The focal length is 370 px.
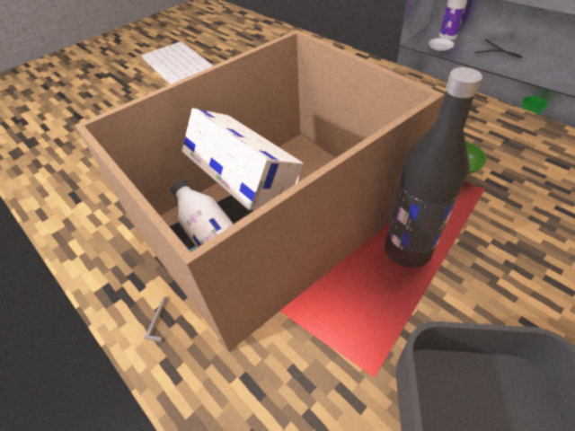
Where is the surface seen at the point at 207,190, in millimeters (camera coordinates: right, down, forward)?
(-153, -48, 708)

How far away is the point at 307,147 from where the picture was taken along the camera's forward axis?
775 mm

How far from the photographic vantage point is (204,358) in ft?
1.645

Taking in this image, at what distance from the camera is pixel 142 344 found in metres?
0.520

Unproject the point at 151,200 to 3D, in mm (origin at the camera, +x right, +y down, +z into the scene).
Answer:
(-237, -26, 639)

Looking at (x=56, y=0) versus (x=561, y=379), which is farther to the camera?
(x=56, y=0)

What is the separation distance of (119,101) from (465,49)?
1273mm

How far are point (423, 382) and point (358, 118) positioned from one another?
1.377 ft

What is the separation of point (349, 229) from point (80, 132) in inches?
15.33

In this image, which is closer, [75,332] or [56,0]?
[56,0]

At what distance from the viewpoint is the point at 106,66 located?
1.074 metres

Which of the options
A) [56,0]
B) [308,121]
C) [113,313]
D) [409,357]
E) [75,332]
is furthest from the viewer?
[75,332]

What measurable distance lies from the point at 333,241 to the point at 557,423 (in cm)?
33.6

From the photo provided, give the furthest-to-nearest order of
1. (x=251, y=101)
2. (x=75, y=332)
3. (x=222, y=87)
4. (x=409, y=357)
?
(x=75, y=332), (x=251, y=101), (x=222, y=87), (x=409, y=357)

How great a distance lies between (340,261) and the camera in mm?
587

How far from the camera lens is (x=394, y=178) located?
0.543m

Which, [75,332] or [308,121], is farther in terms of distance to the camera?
[75,332]

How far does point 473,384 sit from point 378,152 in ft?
1.032

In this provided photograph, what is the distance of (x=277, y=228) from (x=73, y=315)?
4.869 ft

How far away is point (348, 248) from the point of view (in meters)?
0.577

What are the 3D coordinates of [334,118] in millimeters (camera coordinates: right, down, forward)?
(88, -182, 684)

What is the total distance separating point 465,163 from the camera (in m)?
0.433

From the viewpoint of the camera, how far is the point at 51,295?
1597 mm
